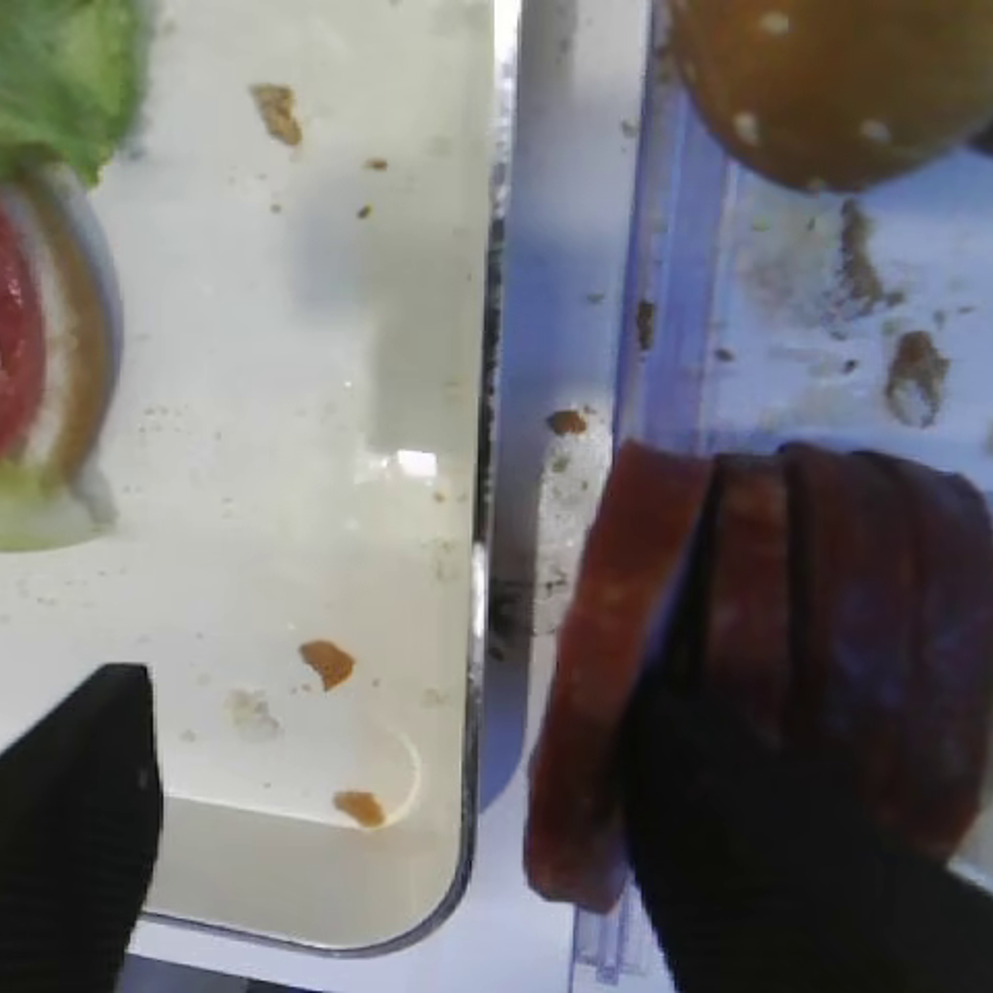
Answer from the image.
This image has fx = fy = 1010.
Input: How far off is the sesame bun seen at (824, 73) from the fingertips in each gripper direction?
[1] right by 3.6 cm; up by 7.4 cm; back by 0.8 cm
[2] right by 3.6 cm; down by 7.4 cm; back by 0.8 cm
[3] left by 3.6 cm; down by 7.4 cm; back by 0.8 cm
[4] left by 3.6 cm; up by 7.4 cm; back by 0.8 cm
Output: 1
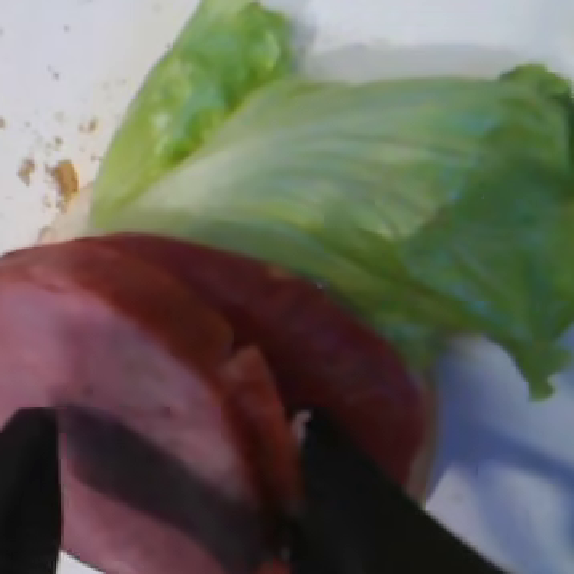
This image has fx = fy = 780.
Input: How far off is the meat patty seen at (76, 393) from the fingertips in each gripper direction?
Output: left by 1.4 cm; up by 1.6 cm; back by 0.4 cm
